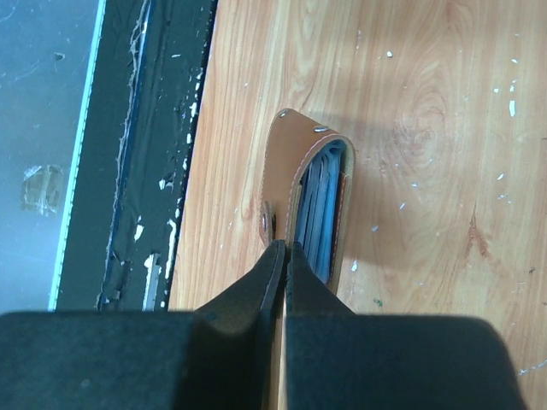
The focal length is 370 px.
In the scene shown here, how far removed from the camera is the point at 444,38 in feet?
0.686

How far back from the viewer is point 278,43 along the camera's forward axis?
0.260 m

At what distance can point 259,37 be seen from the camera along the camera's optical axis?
26.8cm

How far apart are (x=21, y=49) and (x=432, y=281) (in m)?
0.446

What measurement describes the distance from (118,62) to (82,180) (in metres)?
0.108

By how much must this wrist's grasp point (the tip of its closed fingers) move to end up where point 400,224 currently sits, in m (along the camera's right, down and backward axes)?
(0.070, -0.007, -0.063)

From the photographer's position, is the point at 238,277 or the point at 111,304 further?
the point at 111,304

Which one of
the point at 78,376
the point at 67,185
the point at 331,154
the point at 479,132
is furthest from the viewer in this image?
the point at 67,185

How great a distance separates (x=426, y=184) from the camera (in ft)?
0.681

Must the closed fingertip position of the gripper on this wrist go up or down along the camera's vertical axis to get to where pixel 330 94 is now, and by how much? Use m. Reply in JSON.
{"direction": "up", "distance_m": 0.091}

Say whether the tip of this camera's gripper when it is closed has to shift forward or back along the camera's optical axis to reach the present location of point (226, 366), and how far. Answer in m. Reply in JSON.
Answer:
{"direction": "back", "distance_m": 0.101}

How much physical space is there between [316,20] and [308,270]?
20.2 cm

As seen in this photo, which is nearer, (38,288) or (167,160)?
(167,160)

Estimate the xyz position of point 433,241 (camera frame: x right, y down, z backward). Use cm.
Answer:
(9.2, 2.1, -20.4)

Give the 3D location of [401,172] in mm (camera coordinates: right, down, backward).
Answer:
(77, -20, -215)

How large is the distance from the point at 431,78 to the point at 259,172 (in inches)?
4.93

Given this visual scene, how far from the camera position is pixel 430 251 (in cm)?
20.4

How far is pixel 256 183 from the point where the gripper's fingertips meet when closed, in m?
0.116

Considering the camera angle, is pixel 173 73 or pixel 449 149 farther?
pixel 173 73

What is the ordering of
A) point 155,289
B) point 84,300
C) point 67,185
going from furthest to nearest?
point 67,185, point 84,300, point 155,289

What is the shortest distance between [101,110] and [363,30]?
23.3 cm

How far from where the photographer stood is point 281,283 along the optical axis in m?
0.102

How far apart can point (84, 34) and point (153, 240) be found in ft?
0.688

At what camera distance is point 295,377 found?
0.030m

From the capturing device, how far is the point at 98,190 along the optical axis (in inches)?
12.83

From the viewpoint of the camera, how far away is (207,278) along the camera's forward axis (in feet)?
0.892

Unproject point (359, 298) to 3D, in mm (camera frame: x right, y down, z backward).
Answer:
(53, 57, -220)
